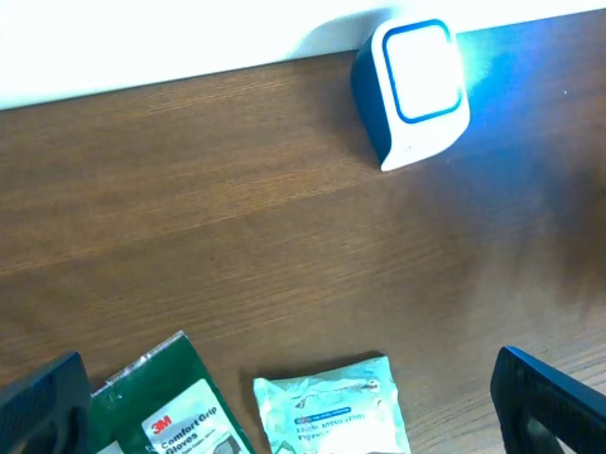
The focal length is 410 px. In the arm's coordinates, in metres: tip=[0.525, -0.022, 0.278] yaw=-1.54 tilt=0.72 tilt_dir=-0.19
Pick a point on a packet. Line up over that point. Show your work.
Packet: at (330, 411)
Going straight down, the gripper lands at: (233, 338)
Error right in the image ~ 0.080 m
Error up in the image ~ -0.057 m
Image right, in the arm's axes = (cos(yaw), sin(yaw)) = (cos(-1.54), sin(-1.54)) = (0.031, -1.000)
Image up, in the arm's axes = (-sin(yaw), cos(yaw)) = (1.000, 0.031)
Move = error right * image right + error up * image up = 0.080 * (0.031, -1.000) + (-0.057) * (1.000, 0.031) = (-0.055, -0.082) m
Target = tip + move = (0.525, -0.022) + (-0.055, -0.082) = (0.470, -0.104) m
Length of the move = sqrt((-0.055)**2 + (-0.082)**2) = 0.099 m
Lined up before the move (within 0.02 m)? 0.099 >= 0.02, so no
